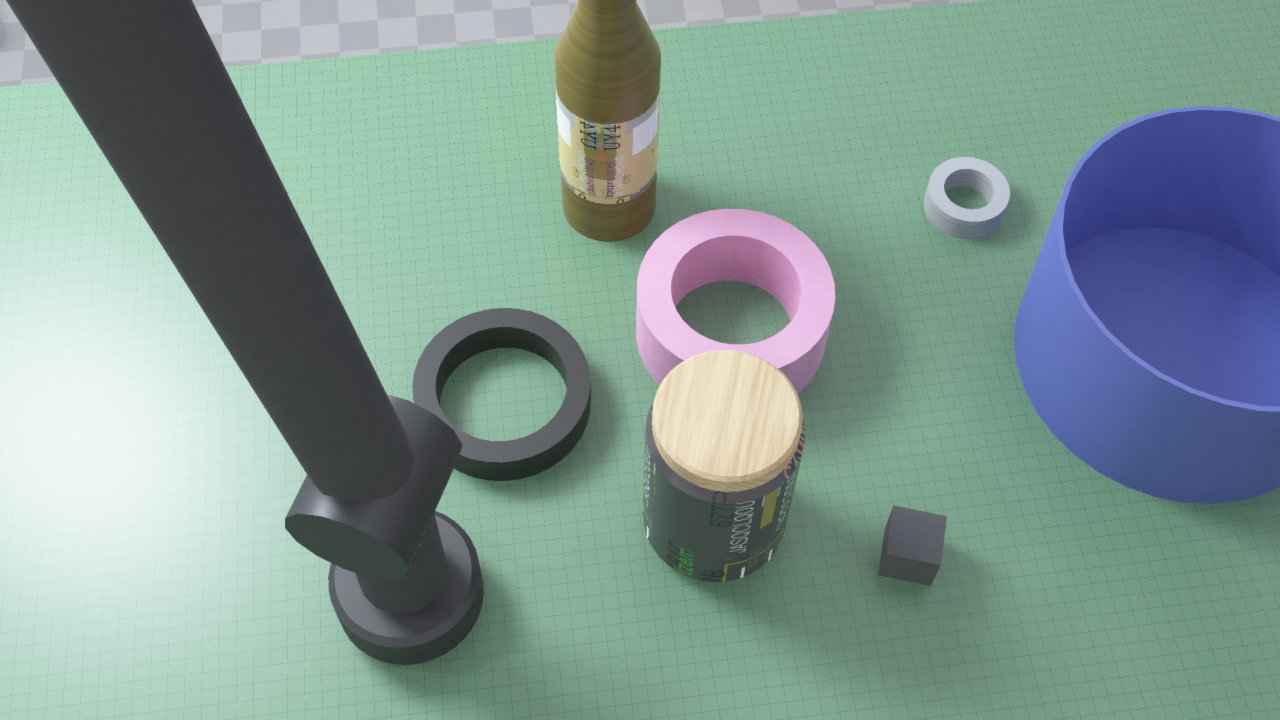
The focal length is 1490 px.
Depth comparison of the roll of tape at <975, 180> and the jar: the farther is the roll of tape.
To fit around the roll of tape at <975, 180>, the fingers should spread 5.0 centimetres.
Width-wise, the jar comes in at 7.7 centimetres.
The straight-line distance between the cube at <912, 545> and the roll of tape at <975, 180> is 27.2 centimetres.
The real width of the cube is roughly 3.2 centimetres.
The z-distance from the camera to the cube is 80.2 centimetres.
